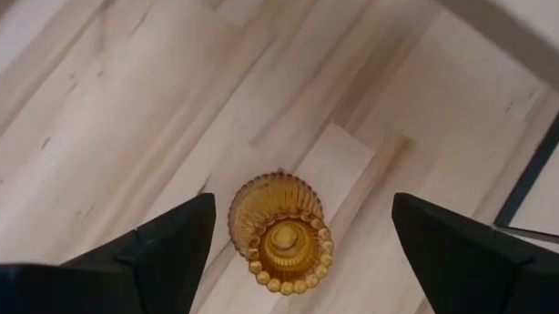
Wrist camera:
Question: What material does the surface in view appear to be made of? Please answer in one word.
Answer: Wood

Question: depth from camera for the surface at (478, 68)
Answer: The surface at (478, 68) is at a depth of 238 mm.

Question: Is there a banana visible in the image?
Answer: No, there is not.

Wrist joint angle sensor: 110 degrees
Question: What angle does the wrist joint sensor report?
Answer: The wrist joint sensor reports an angle of 110 degrees.

Question: Is the surface at (431, 70) at a shallower depth than the amber holder located at (279, 231)?
Answer: nope

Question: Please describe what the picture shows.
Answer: A ribbed, translucent amber object with a beaded rim rests on a light wooden surface between two dark gripper fingers.

Question: please estimate depth for the surface at (373, 109)
Answer: The camera sees the surface at (373, 109) at a depth of 228 mm.

Question: Which of these two is further from the camera: the surface at (495, 75), the surface at (3, 204)?
Answer: Of the two, the surface at (495, 75) and the surface at (3, 204), the farther is the surface at (495, 75).

